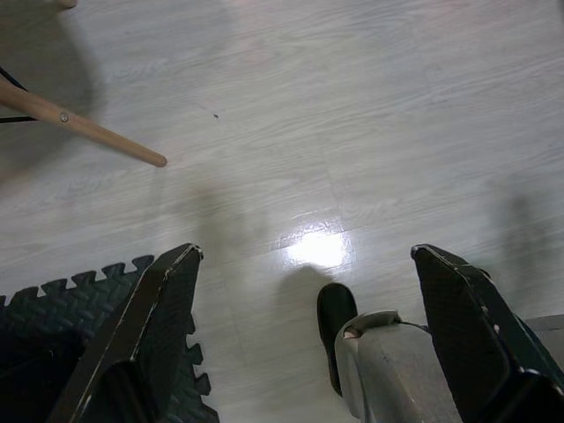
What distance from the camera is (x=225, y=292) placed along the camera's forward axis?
0.644 meters

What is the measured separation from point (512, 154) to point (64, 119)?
71.9 cm

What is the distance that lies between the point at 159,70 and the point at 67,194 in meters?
0.281

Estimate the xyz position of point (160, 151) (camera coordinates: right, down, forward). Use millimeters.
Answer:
(-225, -109, 653)

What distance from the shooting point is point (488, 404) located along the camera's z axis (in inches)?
3.07

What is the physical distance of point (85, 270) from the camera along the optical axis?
2.125 ft

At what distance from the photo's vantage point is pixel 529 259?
63.8 centimetres

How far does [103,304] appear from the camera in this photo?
25.15 inches

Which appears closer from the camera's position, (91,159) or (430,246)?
(430,246)

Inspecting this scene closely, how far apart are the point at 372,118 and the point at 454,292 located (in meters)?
0.603

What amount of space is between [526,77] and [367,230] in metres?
0.401

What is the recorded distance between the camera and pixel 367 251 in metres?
0.643

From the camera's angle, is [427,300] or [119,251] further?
[119,251]

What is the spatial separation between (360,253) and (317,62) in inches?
13.99

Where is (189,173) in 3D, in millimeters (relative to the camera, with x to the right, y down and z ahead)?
(-172, -69, 649)

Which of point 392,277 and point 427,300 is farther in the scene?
point 392,277

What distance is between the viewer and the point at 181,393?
0.620 m

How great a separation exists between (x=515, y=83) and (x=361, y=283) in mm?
457

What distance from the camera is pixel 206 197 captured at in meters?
0.649

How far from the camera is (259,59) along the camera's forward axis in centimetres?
65.8

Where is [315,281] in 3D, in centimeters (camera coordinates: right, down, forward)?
(5.4, 12.5, 64.2)
